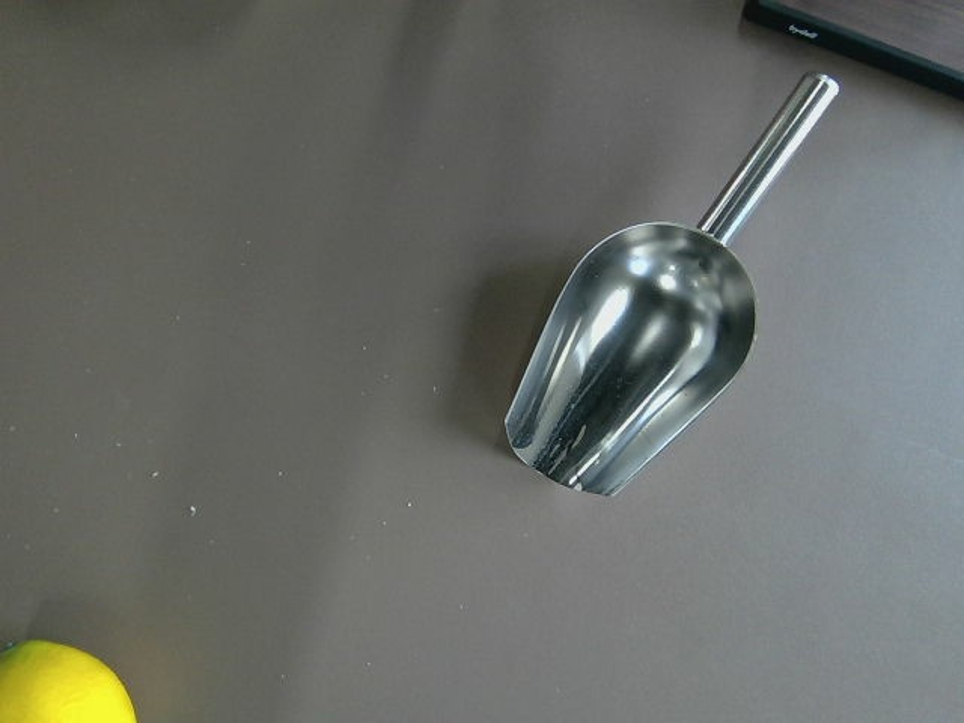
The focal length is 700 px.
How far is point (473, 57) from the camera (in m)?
0.378
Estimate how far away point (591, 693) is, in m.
0.376
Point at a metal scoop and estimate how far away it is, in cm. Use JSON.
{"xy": [648, 335], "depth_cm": 35.8}
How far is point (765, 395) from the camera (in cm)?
38.5
